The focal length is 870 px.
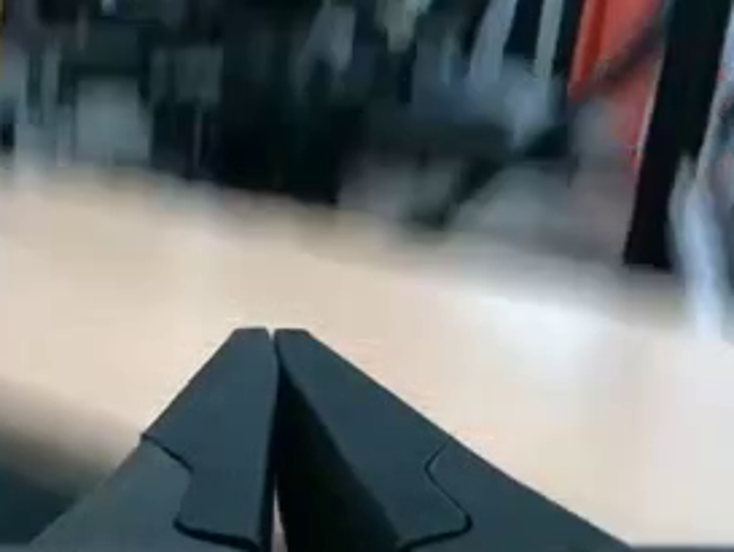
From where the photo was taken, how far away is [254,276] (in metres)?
0.354

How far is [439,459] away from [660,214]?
81.8cm

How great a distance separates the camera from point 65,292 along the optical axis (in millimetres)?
307

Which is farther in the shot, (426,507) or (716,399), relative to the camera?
(716,399)

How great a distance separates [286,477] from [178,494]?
0.098 feet

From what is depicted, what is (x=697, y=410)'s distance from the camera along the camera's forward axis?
28.5 centimetres

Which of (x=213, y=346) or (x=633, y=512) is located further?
(x=213, y=346)

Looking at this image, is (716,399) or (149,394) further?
(716,399)

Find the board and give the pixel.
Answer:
(396, 370)

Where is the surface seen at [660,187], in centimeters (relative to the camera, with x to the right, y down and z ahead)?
(25.5, -8.1, 84.3)

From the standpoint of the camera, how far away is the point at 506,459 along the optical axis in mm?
241

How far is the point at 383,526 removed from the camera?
6.5 cm

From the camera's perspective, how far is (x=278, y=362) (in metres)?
0.094

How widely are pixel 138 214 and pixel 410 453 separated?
0.364 meters

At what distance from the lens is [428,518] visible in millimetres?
65

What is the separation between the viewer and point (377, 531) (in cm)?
6.7

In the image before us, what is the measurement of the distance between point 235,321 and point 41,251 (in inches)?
4.01

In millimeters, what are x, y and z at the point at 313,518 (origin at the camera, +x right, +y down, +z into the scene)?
(-6, 23, 86)
